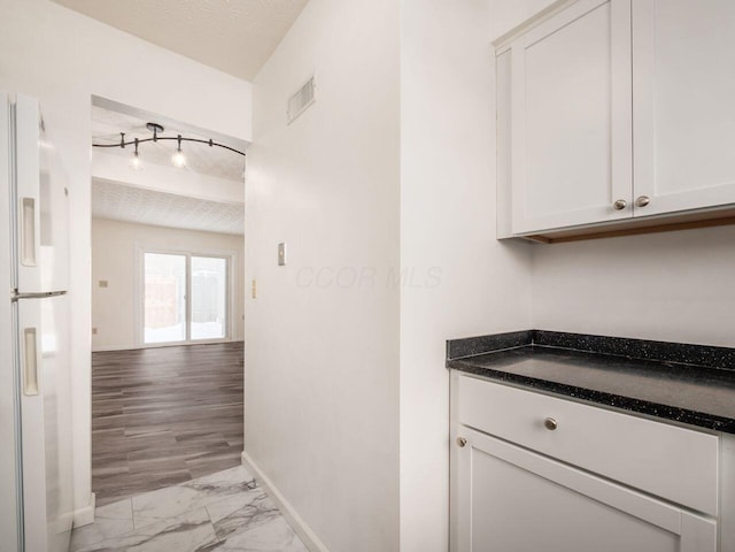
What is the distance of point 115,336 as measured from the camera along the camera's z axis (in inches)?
275

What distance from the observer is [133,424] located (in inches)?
122

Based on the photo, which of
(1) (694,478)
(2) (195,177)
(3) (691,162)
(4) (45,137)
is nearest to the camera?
(1) (694,478)

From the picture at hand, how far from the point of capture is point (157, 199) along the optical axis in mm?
5180

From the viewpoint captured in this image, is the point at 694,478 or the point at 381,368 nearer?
the point at 694,478

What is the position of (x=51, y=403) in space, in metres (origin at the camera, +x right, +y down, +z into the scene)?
(-1.10, 0.44, 1.22)

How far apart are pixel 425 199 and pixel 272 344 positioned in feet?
4.24

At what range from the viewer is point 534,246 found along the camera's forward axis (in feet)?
5.53

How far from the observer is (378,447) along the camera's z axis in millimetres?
1234

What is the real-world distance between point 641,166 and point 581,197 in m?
0.19

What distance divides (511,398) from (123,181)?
460 cm

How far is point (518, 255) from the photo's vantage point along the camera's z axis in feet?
5.32

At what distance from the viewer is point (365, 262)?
132cm

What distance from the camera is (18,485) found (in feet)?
3.22

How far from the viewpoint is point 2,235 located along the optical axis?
0.95 metres

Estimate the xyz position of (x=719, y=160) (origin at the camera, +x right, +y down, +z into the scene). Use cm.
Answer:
(100, -33, 100)

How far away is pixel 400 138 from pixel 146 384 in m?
4.69

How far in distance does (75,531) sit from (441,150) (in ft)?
8.15

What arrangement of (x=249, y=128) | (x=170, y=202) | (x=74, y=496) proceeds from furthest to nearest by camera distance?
(x=170, y=202)
(x=249, y=128)
(x=74, y=496)

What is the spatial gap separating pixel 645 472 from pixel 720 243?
0.87 metres

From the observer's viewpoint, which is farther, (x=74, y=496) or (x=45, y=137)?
(x=74, y=496)

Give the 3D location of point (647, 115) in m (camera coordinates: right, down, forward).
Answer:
(0.88, -0.51, 1.11)

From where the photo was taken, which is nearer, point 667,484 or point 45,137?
point 667,484
